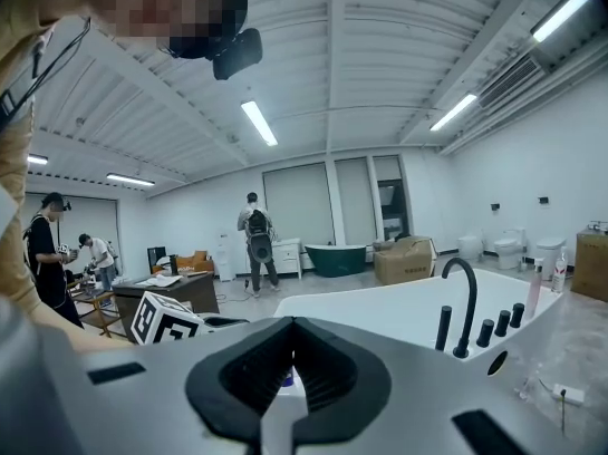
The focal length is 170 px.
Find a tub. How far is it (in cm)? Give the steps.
Location: (331, 260)
Endpoints: (312, 261), (365, 261)
Size in the image = 365 − 312 = 53 px
Physical size ≈ 105.2 cm
Distance = focal length × physical size / size in the image = 170 × 105.2 / 53 = 337.4 cm
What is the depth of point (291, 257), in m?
3.436
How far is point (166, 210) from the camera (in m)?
4.419
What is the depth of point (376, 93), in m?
1.862
